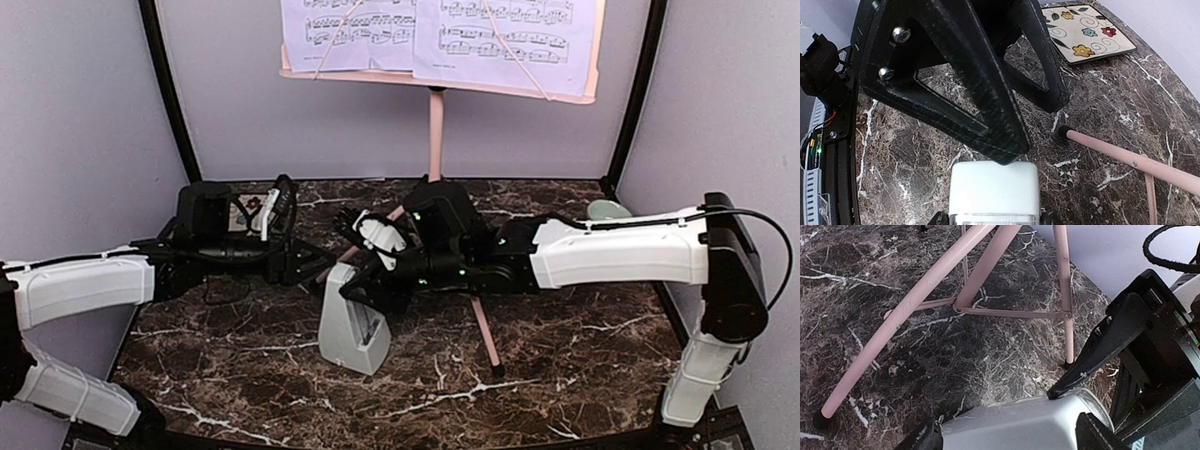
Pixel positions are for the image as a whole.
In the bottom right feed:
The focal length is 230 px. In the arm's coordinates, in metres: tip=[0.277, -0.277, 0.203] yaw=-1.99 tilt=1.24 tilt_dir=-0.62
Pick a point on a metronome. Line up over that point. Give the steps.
Metronome: pixel (1018, 425)
Spot straight below the gripper: (965, 444)
Error right in the picture ~ 0.016 m
Error up in the picture ~ 0.007 m
Picture right, in the arm's axes = (cos(yaw), sin(yaw)) = (cos(-1.99), sin(-1.99)) = (-0.407, -0.913)
Picture up, in the arm's axes = (-sin(yaw), cos(yaw)) = (0.913, -0.407)
Move = error right * picture right + error up * picture up = 0.016 * (-0.407, -0.913) + 0.007 * (0.913, -0.407) = (0.000, -0.017) m
Goal = tip + move = (0.277, -0.277) + (0.000, -0.017) = (0.277, -0.294) m
Distance to move = sqrt(0.000**2 + (-0.017)**2) = 0.017 m
Lined up before moving (within 0.02 m)? 0.017 < 0.02, so yes
